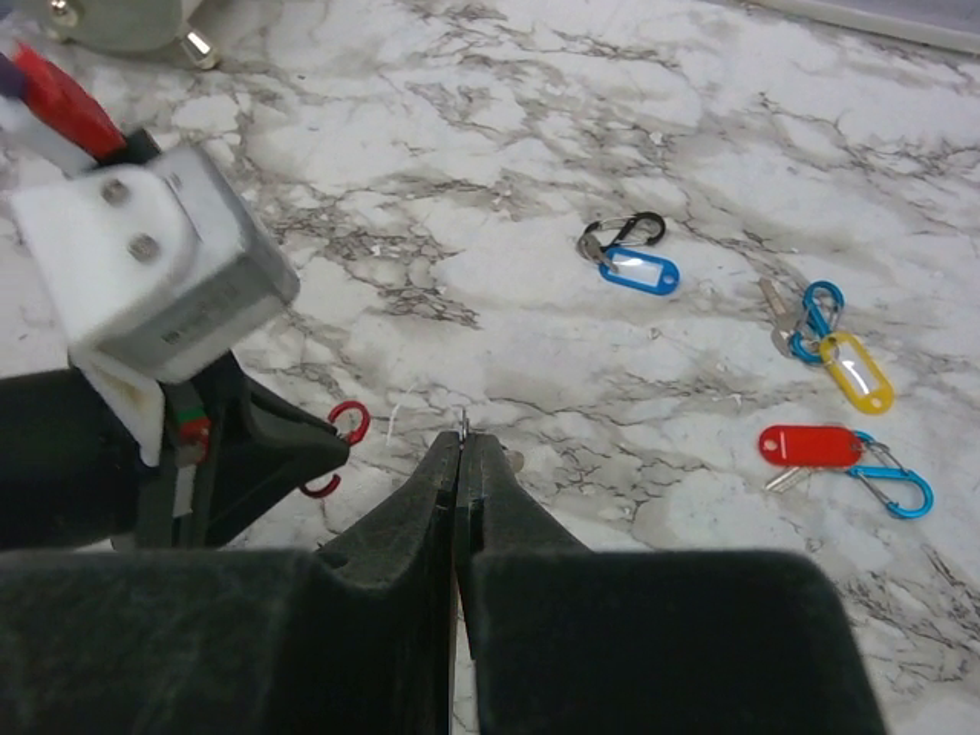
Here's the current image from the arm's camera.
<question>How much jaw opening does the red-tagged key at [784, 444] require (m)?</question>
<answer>It measures about 0.021 m.</answer>
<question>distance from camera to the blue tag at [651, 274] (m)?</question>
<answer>Roughly 0.362 m.</answer>
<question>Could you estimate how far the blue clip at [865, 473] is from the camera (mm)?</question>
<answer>Looks like 302 mm.</answer>
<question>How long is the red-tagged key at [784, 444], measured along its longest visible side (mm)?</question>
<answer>Around 49 mm long.</answer>
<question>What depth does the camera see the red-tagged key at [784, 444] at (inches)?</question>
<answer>The red-tagged key at [784, 444] sits about 12.3 in away.</answer>
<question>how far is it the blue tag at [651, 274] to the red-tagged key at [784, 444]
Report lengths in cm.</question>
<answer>It comes to 12.2 cm.</answer>
